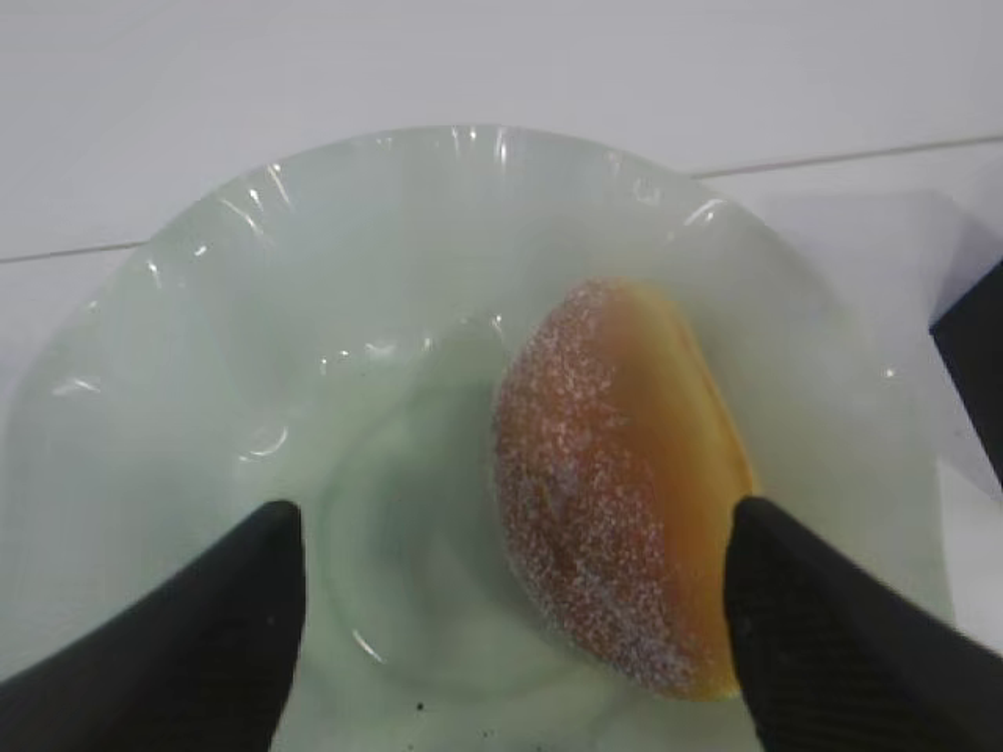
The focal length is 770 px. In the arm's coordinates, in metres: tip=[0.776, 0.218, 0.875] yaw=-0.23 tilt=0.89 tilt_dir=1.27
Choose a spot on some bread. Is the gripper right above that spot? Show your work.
Bread: pixel (619, 478)
Going straight down, the gripper lands at: (479, 653)
Offset right in the image ~ 0.026 m
Offset up in the image ~ 0.028 m
Image right, in the arm's axes = (cos(yaw), sin(yaw)) = (cos(-0.23), sin(-0.23)) = (0.974, -0.228)
Image up, in the arm's axes = (-sin(yaw), cos(yaw)) = (0.228, 0.974)
Move = offset right * image right + offset up * image up = 0.026 * (0.974, -0.228) + 0.028 * (0.228, 0.974) = (0.032, 0.021) m
Goal = tip + move = (0.776, 0.218) + (0.032, 0.021) = (0.808, 0.239) m
Distance to move = sqrt(0.032**2 + 0.021**2) = 0.038 m
Lined up (within 0.02 m)? 0.038 >= 0.02, so no
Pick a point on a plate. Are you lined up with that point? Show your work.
Plate: pixel (190, 408)
Going straight down, the gripper lands at: (479, 653)
Offset right in the image ~ -0.081 m
Offset up in the image ~ 0.057 m
Image right, in the arm's axes = (cos(yaw), sin(yaw)) = (cos(-0.23), sin(-0.23)) = (0.974, -0.228)
Image up, in the arm's axes = (-sin(yaw), cos(yaw)) = (0.228, 0.974)
Move = offset right * image right + offset up * image up = -0.081 * (0.974, -0.228) + 0.057 * (0.228, 0.974) = (-0.066, 0.074) m
Goal = tip + move = (0.776, 0.218) + (-0.066, 0.074) = (0.710, 0.292) m
Distance to move = sqrt((-0.066)**2 + 0.074**2) = 0.099 m
Lined up (within 0.02 m)? 0.099 >= 0.02, so no
